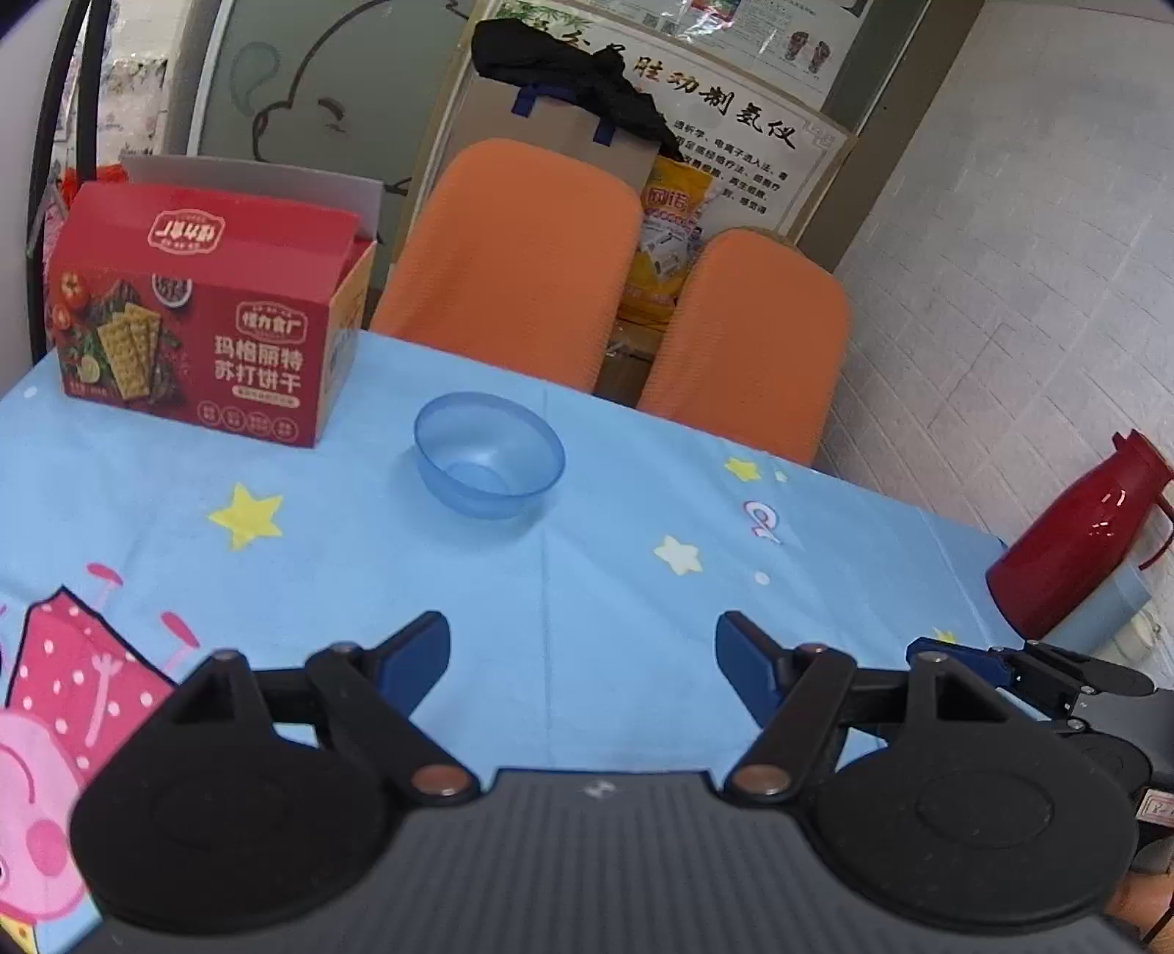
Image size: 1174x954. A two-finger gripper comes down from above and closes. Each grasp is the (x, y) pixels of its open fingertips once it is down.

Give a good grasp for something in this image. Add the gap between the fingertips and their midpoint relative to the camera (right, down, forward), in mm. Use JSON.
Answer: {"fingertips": [[397, 489], [533, 536]], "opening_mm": 90, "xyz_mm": [-87, 16, 329]}

